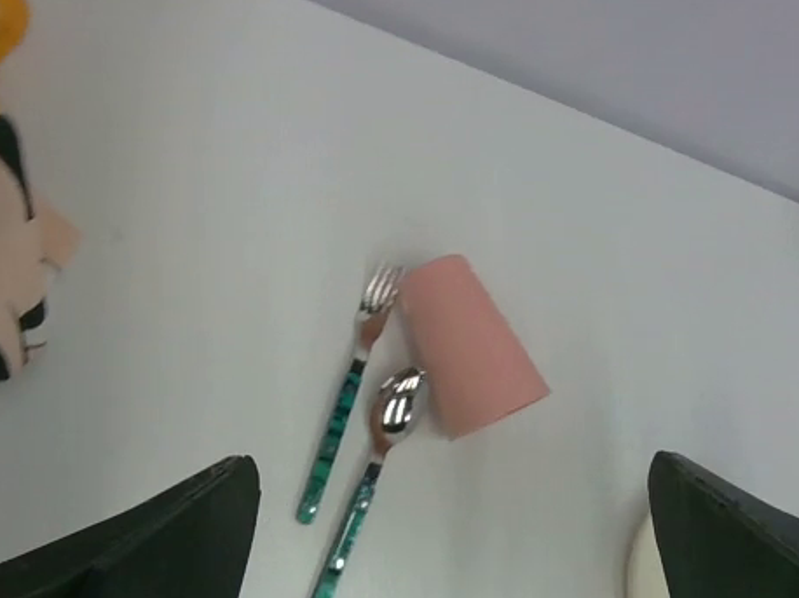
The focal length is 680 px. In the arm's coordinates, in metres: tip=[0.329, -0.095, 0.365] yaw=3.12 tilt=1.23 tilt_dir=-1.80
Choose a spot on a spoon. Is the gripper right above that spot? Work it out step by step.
Spoon: at (400, 401)
Where the gripper would land: (185, 551)
Error right in the picture ≈ 0.142 m
Error up in the picture ≈ 0.116 m
Picture right, in the arm's axes = (cos(yaw), sin(yaw)) = (cos(3.12), sin(3.12)) = (-1.000, 0.022)
Picture up, in the arm's axes = (-sin(yaw), cos(yaw)) = (-0.022, -1.000)
Move = error right × picture right + error up × picture up = 0.142 × (-1.000, 0.022) + 0.116 × (-0.022, -1.000) = (-0.145, -0.113) m
Target = tip + move = (0.329, -0.095) + (-0.145, -0.113) = (0.184, -0.208) m
Distance to move = √((-0.145)² + (-0.113)²) = 0.184 m
Lined up (within 0.02 m)? 0.184 ≥ 0.02, so no
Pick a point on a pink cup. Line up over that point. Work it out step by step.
Pink cup: at (482, 372)
Where the gripper would land: (185, 551)
Error right in the picture ≈ 0.178 m
Error up in the picture ≈ 0.129 m
Picture right, in the arm's axes = (cos(yaw), sin(yaw)) = (cos(3.12), sin(3.12)) = (-1.000, 0.022)
Picture up, in the arm's axes = (-sin(yaw), cos(yaw)) = (-0.022, -1.000)
Move = error right × picture right + error up × picture up = 0.178 × (-1.000, 0.022) + 0.129 × (-0.022, -1.000) = (-0.181, -0.125) m
Target = tip + move = (0.329, -0.095) + (-0.181, -0.125) = (0.148, -0.220) m
Distance to move = √((-0.181)² + (-0.125)²) = 0.220 m
Lined up to begin with (within 0.02 m)? 0.220 ≥ 0.02, so no
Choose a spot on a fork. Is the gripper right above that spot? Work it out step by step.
Fork: at (381, 292)
Where the gripper would land: (185, 551)
Error right in the picture ≈ 0.125 m
Error up in the picture ≈ 0.207 m
Picture right, in the arm's axes = (cos(yaw), sin(yaw)) = (cos(3.12), sin(3.12)) = (-1.000, 0.022)
Picture up, in the arm's axes = (-sin(yaw), cos(yaw)) = (-0.022, -1.000)
Move = error right × picture right + error up × picture up = 0.125 × (-1.000, 0.022) + 0.207 × (-0.022, -1.000) = (-0.130, -0.204) m
Target = tip + move = (0.329, -0.095) + (-0.130, -0.204) = (0.199, -0.299) m
Distance to move = √((-0.130)² + (-0.204)²) = 0.242 m
Lined up (within 0.02 m)? 0.242 ≥ 0.02, so no
